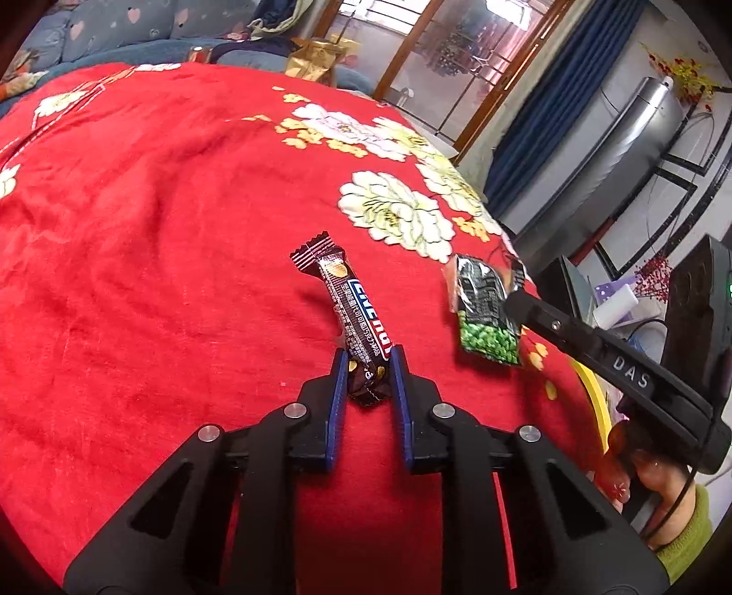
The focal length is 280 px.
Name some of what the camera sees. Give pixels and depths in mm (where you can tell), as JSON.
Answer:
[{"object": "red floral cloth", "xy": [160, 238], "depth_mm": 119}, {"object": "brown chocolate bar wrapper", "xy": [355, 316], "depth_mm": 116}, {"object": "green sleeve", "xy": [686, 540]}]

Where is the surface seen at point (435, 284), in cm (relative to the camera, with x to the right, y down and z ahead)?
(5.0, -0.5, 19.7)

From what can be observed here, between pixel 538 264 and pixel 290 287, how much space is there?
6.232ft

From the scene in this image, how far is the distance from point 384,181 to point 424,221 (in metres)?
0.056

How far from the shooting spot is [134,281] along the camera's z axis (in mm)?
98

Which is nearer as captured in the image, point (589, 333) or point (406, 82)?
point (589, 333)

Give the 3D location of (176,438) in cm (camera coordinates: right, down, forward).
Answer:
(-6.9, 5.3, 7.5)

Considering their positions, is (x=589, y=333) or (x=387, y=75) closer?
(x=589, y=333)

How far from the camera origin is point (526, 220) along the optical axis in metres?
1.853

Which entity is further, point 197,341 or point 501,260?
point 501,260

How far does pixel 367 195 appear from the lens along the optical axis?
23.3 centimetres

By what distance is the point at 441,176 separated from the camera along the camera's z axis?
333mm

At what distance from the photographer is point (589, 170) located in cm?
116.8

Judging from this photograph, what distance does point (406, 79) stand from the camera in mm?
1808

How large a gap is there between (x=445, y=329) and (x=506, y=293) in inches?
1.85

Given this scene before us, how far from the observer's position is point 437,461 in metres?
0.062

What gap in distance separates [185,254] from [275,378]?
3.11 inches

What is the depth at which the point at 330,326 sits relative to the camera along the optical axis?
138mm
